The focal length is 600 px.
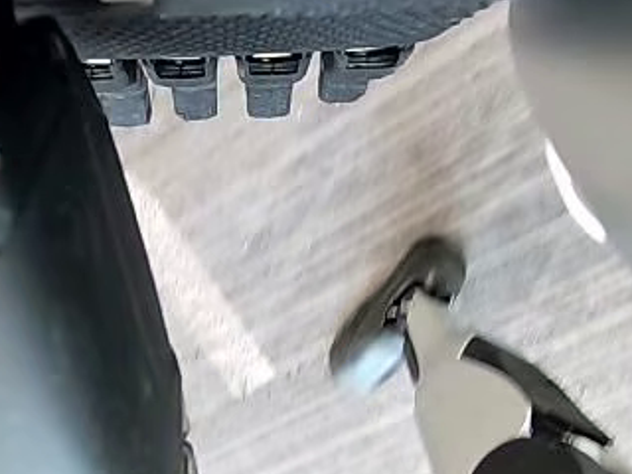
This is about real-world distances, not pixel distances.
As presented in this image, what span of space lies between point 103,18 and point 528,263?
1.992 ft

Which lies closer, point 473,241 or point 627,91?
point 627,91

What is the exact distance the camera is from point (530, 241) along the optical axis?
2.065 feet

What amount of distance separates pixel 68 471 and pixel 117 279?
0.019 meters

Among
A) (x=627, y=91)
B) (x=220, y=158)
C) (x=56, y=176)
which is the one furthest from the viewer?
(x=220, y=158)

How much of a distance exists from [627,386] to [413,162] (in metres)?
0.318

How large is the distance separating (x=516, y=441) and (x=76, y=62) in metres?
0.330

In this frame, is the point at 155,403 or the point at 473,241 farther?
the point at 473,241

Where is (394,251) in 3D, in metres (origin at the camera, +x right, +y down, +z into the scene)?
(0.078, 0.015, 0.637)

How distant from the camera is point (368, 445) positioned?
27.79 inches

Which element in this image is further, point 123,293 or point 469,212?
point 469,212

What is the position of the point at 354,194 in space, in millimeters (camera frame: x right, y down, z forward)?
(38, -43, 620)

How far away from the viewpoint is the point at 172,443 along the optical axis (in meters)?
0.071

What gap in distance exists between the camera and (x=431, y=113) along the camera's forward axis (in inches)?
23.37

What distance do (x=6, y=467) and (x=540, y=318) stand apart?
654 millimetres

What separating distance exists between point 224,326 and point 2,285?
636mm

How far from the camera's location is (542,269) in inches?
25.11

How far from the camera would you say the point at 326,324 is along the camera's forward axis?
2.179 ft

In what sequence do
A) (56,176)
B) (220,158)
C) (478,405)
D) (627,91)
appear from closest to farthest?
(56,176), (627,91), (478,405), (220,158)

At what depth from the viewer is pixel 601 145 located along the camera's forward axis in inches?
4.12

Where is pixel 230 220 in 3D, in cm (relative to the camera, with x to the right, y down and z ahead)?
(-9.1, -1.8, 63.2)

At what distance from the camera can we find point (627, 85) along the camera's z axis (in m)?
0.096

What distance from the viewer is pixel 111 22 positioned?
0.082 meters
